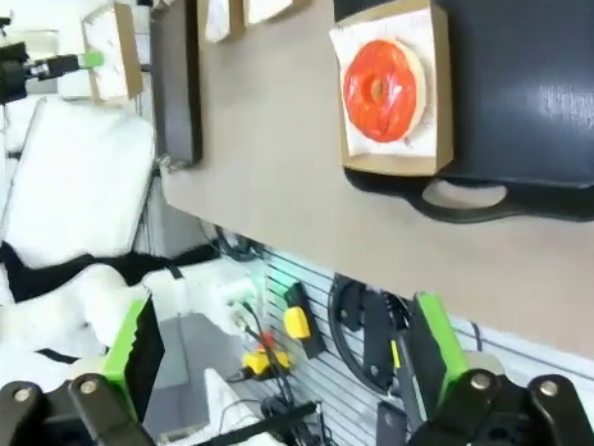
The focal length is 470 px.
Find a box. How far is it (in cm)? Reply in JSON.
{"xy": [414, 21], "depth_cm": 36.4}
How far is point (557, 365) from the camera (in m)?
0.425
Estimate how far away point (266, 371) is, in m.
0.973
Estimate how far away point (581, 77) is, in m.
0.267
